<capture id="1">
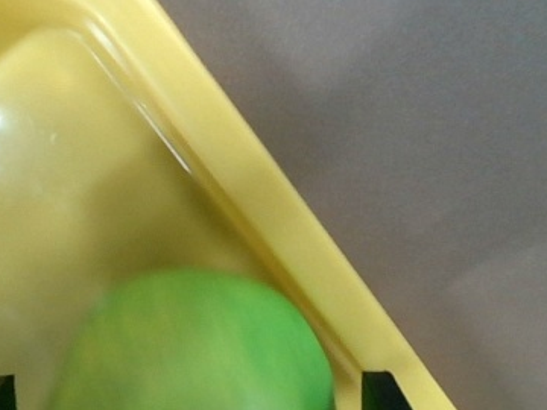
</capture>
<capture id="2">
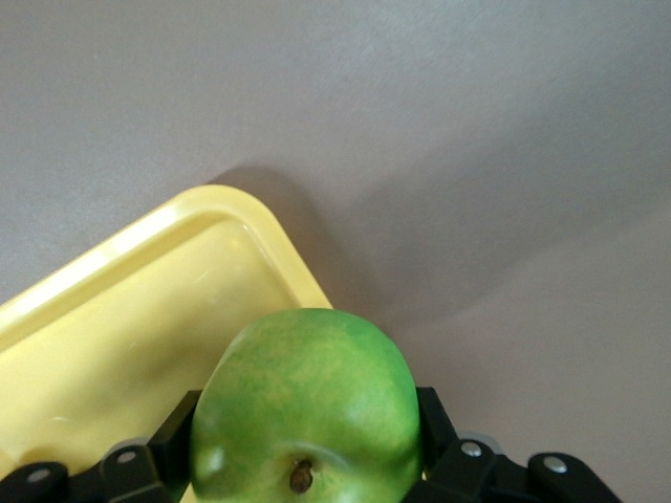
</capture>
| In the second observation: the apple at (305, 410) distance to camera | 0.114m. |
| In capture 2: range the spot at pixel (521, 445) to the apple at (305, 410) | 0.246m. |
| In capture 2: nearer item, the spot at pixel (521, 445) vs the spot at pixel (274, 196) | The spot at pixel (274, 196). |
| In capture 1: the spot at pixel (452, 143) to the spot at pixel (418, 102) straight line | 0.017m. |
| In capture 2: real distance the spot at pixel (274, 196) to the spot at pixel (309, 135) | 0.040m. |
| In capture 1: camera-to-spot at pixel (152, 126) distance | 0.162m. |
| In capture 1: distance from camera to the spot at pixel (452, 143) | 0.180m. |
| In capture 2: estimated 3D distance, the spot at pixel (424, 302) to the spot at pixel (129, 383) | 0.200m. |
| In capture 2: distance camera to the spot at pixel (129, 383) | 0.266m. |
